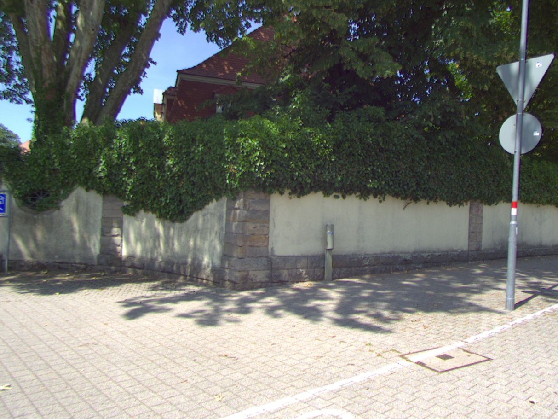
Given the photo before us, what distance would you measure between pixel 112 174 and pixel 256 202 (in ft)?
13.1

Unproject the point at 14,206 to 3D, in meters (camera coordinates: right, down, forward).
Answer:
(-6.30, -0.08, 11.14)

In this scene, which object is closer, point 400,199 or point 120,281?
point 120,281

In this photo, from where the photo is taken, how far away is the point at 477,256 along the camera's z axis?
11.4 metres

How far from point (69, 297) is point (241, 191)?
3.27 m

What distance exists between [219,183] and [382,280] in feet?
11.8

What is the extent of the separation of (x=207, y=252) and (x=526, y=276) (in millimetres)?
6502

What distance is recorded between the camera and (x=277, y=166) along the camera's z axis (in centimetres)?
819

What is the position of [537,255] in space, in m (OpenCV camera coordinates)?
(7.69, 1.31, 13.30)

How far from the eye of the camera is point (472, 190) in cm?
1104

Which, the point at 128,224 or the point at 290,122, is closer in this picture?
the point at 290,122

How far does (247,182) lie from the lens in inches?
320

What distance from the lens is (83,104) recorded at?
1500cm

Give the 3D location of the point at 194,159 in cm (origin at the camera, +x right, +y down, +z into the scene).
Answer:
(-166, -94, 906)

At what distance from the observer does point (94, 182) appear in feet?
35.0

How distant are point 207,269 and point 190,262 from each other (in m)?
0.69

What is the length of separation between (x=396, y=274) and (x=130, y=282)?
5457 millimetres

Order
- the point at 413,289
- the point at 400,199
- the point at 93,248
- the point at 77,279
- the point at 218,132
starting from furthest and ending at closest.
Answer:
1. the point at 93,248
2. the point at 400,199
3. the point at 77,279
4. the point at 218,132
5. the point at 413,289

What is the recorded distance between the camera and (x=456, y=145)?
35.3ft

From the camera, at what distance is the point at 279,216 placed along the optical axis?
28.3 ft

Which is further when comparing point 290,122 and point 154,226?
point 154,226

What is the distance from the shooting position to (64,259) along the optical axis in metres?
11.1

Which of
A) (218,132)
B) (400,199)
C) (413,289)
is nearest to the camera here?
(413,289)
